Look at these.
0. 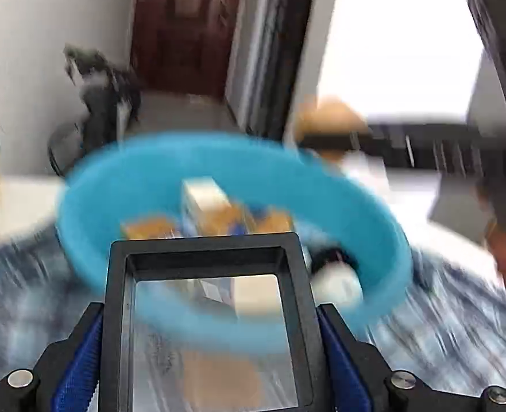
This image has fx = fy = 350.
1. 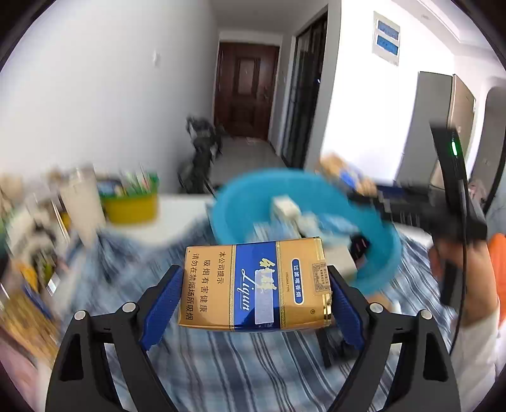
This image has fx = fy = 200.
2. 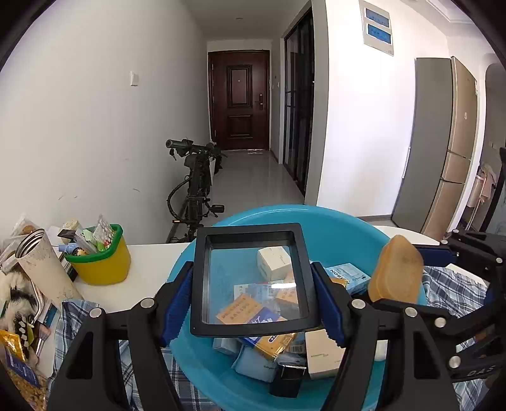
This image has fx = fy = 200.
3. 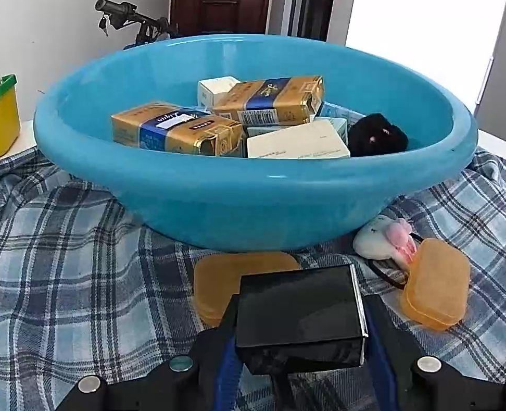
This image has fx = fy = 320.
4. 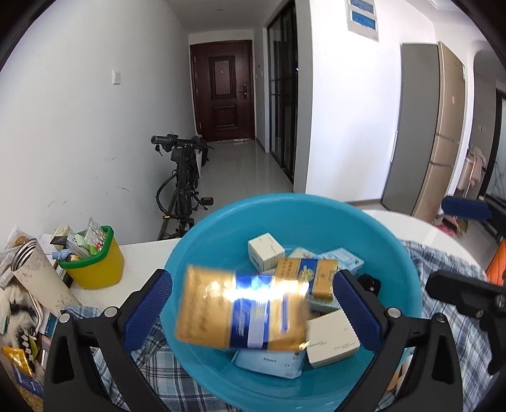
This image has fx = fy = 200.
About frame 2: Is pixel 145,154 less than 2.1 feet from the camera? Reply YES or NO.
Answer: NO
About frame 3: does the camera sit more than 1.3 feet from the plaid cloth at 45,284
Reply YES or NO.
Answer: NO
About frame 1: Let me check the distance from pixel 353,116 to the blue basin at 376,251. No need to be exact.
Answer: Looks like 5 feet.
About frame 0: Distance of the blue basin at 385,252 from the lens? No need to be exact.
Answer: It's 1 foot away.
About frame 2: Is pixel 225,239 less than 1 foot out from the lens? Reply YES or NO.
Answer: YES
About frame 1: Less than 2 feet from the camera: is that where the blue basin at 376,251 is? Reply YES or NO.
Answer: YES
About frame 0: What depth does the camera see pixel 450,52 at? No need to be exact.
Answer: Roughly 5 feet.
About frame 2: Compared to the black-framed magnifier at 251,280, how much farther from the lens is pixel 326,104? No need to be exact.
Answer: Around 4 feet, I think.
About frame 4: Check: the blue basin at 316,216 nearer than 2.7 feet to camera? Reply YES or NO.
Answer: YES
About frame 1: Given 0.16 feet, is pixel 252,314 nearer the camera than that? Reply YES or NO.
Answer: NO
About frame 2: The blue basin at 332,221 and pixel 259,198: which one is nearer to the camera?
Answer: It's the blue basin at 332,221.
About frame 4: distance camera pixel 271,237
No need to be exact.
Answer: That's 1 foot.
